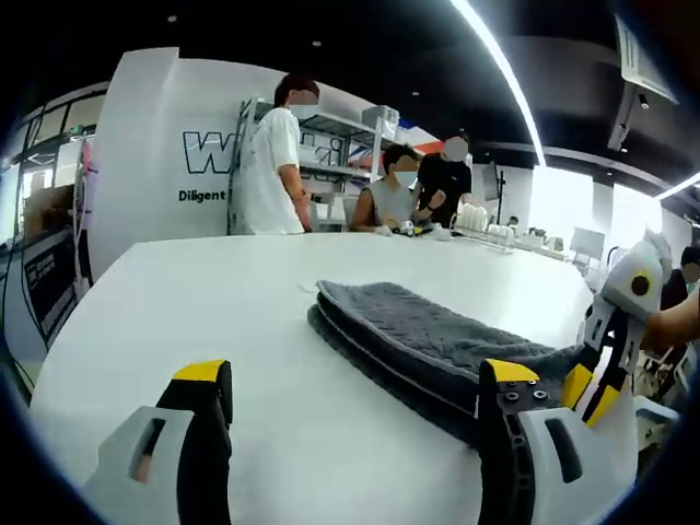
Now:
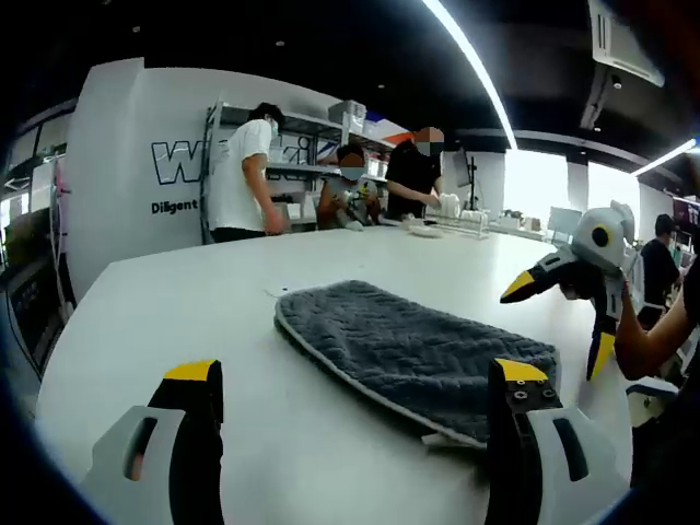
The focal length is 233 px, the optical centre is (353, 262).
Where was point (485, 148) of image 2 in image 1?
[513, 162]
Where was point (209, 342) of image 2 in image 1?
[241, 329]
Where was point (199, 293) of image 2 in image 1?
[230, 281]
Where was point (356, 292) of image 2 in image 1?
[389, 293]
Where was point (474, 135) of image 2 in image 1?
[503, 148]
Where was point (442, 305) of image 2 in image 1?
[469, 313]
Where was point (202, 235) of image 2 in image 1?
[228, 226]
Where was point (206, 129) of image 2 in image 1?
[239, 123]
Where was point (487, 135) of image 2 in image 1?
[516, 149]
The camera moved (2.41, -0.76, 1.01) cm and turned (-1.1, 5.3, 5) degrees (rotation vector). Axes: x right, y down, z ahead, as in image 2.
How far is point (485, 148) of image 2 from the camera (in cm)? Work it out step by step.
Same point in image 1: (513, 162)
Lens distortion: too large to triangulate
Estimated depth ≈ 467.2 cm
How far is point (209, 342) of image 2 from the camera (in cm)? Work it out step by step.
Same point in image 1: (241, 329)
Lens distortion: too large to triangulate
Estimated depth ≈ 23.6 cm
